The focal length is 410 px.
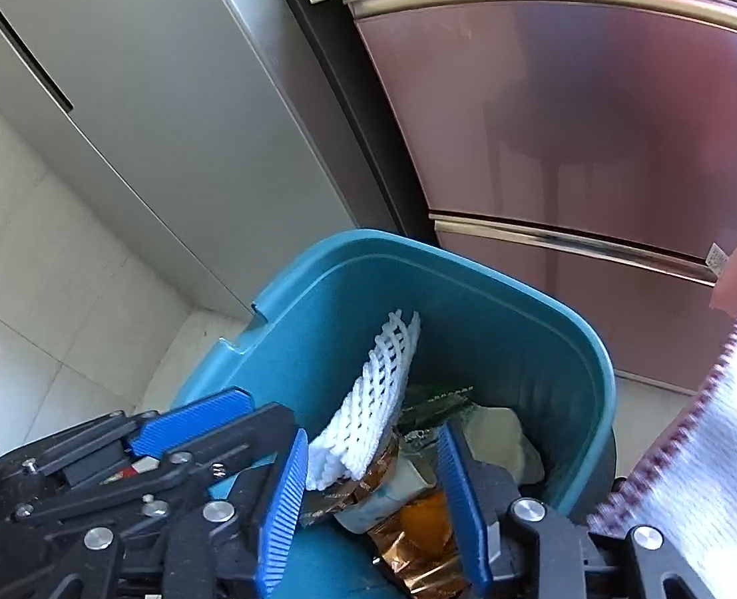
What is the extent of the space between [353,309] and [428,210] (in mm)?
353

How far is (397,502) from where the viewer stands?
24.5cm

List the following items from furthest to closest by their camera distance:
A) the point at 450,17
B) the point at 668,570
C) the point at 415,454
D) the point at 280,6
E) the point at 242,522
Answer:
the point at 280,6 → the point at 450,17 → the point at 415,454 → the point at 242,522 → the point at 668,570

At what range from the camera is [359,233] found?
248 millimetres

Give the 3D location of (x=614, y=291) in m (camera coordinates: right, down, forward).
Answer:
(0.330, -0.016, 0.481)

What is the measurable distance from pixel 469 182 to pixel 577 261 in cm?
17.3

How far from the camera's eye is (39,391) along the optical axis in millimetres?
874

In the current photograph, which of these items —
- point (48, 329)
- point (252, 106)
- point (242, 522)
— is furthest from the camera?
point (48, 329)

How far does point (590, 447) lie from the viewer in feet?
0.423

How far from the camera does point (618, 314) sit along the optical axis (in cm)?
51.2

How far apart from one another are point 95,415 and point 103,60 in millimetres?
1064

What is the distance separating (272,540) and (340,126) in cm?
48.4

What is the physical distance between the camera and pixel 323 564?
0.739 feet

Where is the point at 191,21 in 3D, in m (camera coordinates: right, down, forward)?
(-0.183, -0.295, 0.327)

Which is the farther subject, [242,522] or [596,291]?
[596,291]

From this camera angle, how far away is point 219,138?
19.18 inches

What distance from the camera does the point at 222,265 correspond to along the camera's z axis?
34.51 inches

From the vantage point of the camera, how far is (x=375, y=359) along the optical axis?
0.831 feet

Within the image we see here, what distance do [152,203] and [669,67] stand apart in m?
0.858

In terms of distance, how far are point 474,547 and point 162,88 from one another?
1.855 ft

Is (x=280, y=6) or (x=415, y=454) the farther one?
(x=280, y=6)

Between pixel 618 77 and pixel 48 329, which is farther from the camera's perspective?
pixel 48 329

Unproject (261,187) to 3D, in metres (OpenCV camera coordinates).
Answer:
(-0.149, -0.160, 0.552)
